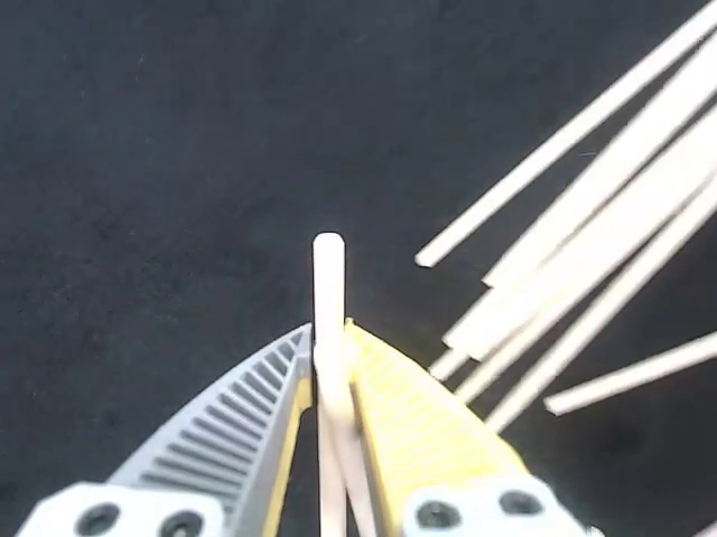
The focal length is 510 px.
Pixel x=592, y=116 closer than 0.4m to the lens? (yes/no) Yes.
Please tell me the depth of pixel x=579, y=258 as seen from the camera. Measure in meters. 0.216m.
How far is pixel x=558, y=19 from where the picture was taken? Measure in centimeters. 20.2cm.
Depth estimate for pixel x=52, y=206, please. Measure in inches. 8.2in.
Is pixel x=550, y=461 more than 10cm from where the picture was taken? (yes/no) Yes.
